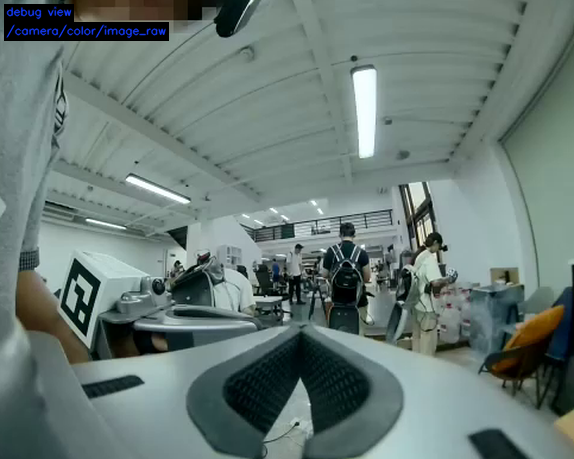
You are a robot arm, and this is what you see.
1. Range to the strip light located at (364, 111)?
1.29m
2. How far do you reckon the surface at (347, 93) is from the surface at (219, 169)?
1.98m
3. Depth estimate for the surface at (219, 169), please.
2.57m
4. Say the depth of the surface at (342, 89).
1.39m
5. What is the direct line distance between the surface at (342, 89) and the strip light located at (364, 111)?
0.34m
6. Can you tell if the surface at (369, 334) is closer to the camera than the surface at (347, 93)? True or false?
False
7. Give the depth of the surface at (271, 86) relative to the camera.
1.36m
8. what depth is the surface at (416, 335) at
1.50m
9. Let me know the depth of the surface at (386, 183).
2.69m
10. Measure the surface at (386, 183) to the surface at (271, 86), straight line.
2.28m
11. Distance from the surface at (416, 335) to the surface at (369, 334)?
0.80m
